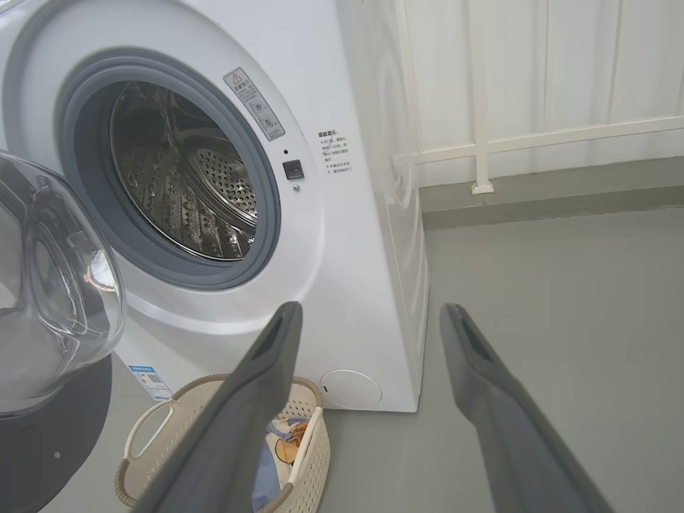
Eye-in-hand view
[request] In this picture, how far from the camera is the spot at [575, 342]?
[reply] The distance from the camera to the spot at [575, 342] is 65.8 centimetres.
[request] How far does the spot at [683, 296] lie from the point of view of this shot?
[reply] Looking through the camera, the spot at [683, 296] is about 68.4 centimetres away.
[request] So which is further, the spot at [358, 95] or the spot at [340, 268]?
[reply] Of the spot at [358, 95] and the spot at [340, 268], the camera is farther from the spot at [340, 268].
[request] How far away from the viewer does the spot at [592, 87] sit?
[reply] From where the picture was taken, the spot at [592, 87] is about 104.1 centimetres away.
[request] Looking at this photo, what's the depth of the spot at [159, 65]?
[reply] Measured from the camera, the spot at [159, 65] is 41.9 centimetres away.
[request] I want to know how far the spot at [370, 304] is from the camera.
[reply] The estimated depth of the spot at [370, 304] from the camera is 49.0 centimetres.
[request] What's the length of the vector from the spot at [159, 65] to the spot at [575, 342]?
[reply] The estimated distance from the spot at [575, 342] to the spot at [159, 65] is 80.3 centimetres.
